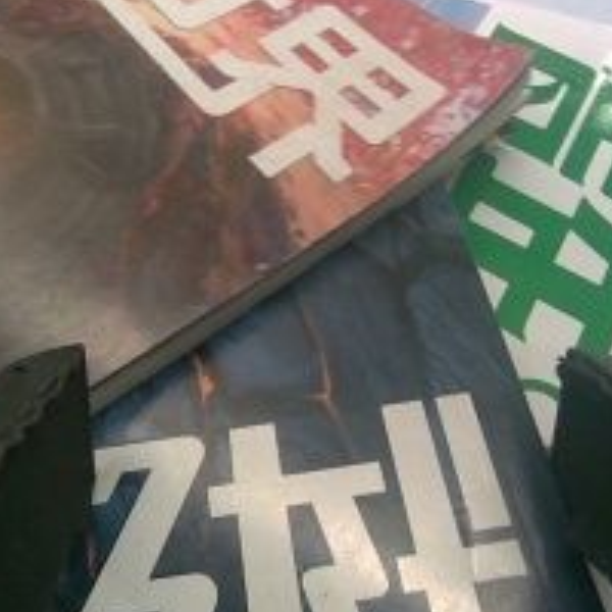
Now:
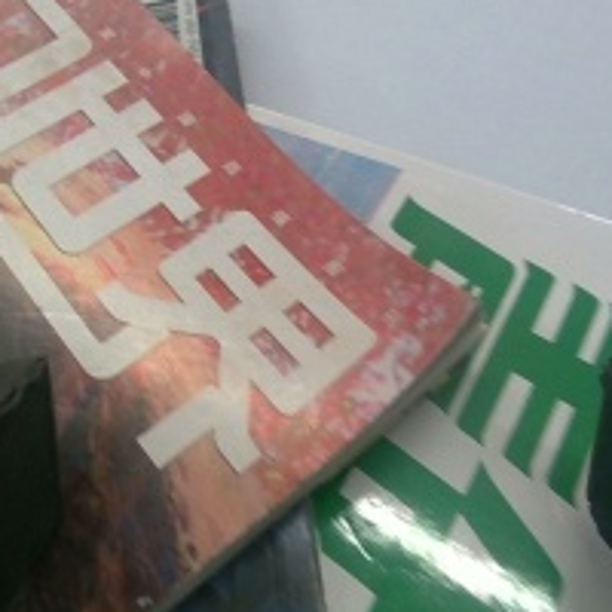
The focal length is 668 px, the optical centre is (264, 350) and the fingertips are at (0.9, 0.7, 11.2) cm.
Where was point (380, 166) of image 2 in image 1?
[473, 3]
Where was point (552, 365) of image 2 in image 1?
out of view
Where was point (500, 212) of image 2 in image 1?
[579, 35]
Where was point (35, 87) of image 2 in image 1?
out of view
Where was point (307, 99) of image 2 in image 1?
out of view
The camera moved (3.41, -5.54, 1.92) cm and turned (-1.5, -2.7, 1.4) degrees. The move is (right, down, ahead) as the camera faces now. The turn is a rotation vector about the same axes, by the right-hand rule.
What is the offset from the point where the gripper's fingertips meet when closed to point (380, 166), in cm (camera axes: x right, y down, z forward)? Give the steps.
Match in image 1: (473, 3)
Lens distortion: small
Without the rotation = (473, 3) rotated by (1.5, 2.7, -1.4) degrees = (502, -31)
Shift in y = -31 - 166 = -197 px
Pixels from centre = -31 - 350 = -381 px
Depth = (focal length × move down - pixels from centre × move ahead) / shift = (668 × (-5.54) - (-381) × 1.92) / (-197) = (-3700.72 - (-731.52)) / (-197) = -2969.2 / (-197) = 15.1 cm
Right of the camera = (x - centre x) × depth / focal length = (380 - 264) × 15.1 / 668 = 2.6 cm
Down from the camera = (y - centre y) × depth / focal length = (166 - 350) × 15.1 / 668 = -4.2 cm
From the fingertips = (right, down, depth) - fingertips = (2.6, -4.2, 15.1) - (0.9, 0.7, 11.2) = (1.7, -4.9, 3.9) cm
Would closing now pinch that exact spot? no
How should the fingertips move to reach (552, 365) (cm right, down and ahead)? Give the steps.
Match in image 1: out of view, so can't triangulate
Estimated depth ≈ 11.9 cm
Right of the camera = (x - centre x) × depth / focal length = (552 - 264) × 11.9 / 668 = 5.1 cm
Down from the camera = (y - centre y) × depth / focal length = (365 - 350) × 11.9 / 668 = 0.3 cm
From the fingertips = (right, down, depth) - fingertips = (5.1, 0.3, 11.9) - (0.9, 0.7, 11.2) = (4.2, -0.4, 0.7) cm
Would closing now pinch that exact spot? maybe
